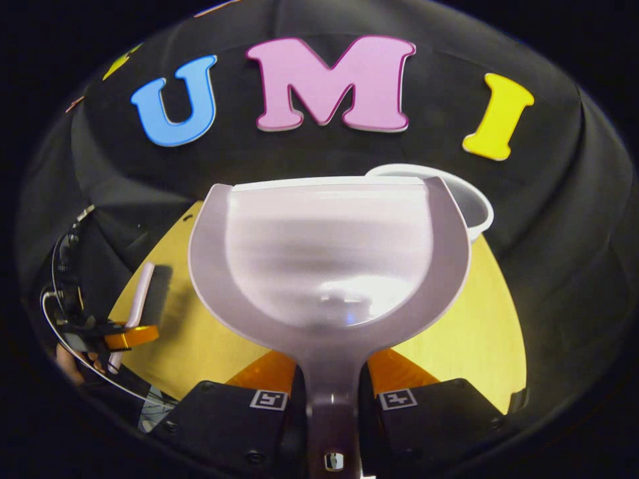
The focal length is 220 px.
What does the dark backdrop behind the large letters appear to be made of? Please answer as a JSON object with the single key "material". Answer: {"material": "fabric"}
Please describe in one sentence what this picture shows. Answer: A gripper with orange fingers holds a pale lilac dustpan in front of a black backdrop bearing the colourful letters U, M and I, with a white, bowl-like container and a brush nearby.
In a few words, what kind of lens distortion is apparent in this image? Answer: Strong fisheye distortion.
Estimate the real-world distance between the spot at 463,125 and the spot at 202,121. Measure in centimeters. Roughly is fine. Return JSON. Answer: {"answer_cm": 52}
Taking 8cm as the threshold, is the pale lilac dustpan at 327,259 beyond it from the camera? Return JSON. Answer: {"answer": true}
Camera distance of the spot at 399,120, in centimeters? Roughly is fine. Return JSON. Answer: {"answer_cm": 30}
